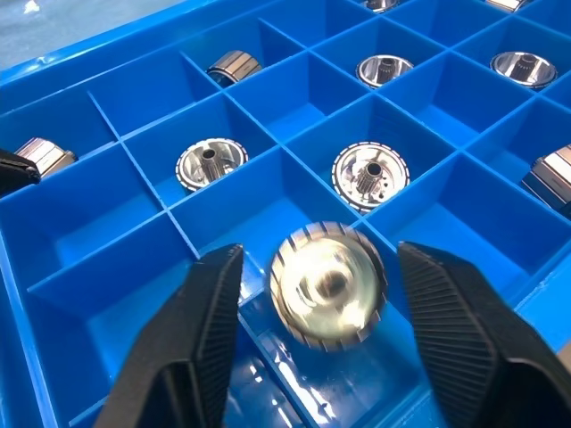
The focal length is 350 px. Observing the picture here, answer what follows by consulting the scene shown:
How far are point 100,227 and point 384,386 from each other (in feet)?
0.49

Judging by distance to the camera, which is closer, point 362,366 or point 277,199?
point 362,366

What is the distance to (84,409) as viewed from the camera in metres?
0.11

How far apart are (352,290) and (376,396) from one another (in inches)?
1.88

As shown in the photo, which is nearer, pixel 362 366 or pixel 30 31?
pixel 362 366

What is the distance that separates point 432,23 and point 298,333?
227 millimetres

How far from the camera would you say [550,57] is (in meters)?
0.19

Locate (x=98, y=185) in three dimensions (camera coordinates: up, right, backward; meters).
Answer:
(0.014, -0.086, -0.167)

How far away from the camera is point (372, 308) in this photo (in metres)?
0.11

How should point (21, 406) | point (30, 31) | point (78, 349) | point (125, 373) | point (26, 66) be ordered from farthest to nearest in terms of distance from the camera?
point (30, 31) > point (26, 66) > point (78, 349) > point (21, 406) > point (125, 373)

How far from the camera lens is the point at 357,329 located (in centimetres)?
10.8

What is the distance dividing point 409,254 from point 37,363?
112 mm

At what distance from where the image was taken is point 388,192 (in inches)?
6.49

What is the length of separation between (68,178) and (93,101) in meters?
0.05

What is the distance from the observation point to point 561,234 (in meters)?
0.13

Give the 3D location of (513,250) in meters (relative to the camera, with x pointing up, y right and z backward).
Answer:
(-0.016, 0.101, -0.151)

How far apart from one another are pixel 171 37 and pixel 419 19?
6.27 inches

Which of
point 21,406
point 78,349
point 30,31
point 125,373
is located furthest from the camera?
point 30,31

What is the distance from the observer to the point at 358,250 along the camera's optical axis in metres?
0.12

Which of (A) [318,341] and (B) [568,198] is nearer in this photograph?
(A) [318,341]

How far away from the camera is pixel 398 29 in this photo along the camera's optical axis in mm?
204

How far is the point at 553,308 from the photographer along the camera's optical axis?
8.9cm

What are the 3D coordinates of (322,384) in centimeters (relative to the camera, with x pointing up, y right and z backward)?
(-6.4, 1.6, -13.2)
